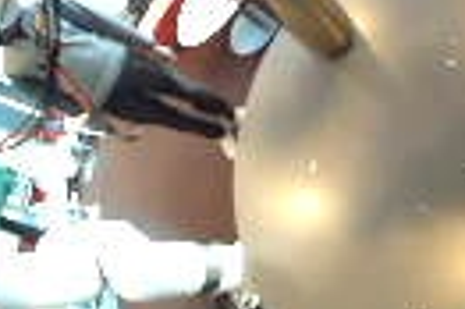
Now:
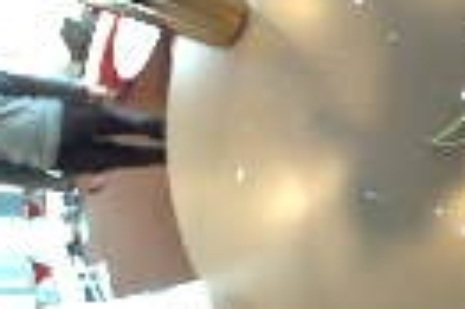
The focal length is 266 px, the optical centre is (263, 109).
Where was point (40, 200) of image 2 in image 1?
[57, 129]
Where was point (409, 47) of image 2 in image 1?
out of view
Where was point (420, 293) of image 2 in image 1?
[431, 289]
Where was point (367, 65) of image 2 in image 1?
[441, 113]
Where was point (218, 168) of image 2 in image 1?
[288, 154]
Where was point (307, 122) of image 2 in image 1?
[382, 140]
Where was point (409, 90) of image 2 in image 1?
out of view
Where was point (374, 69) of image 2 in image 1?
[446, 117]
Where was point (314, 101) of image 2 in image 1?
[392, 126]
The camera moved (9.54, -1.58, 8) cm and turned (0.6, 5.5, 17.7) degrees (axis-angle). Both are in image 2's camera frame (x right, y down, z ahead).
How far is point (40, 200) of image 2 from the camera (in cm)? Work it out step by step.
Same point in image 1: (57, 129)
Lens distortion: too large to triangulate
Estimated depth: about 348.4 cm
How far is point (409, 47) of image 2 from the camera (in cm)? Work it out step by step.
Same point in image 1: out of view, so can't triangulate
Estimated depth: about 23.8 cm
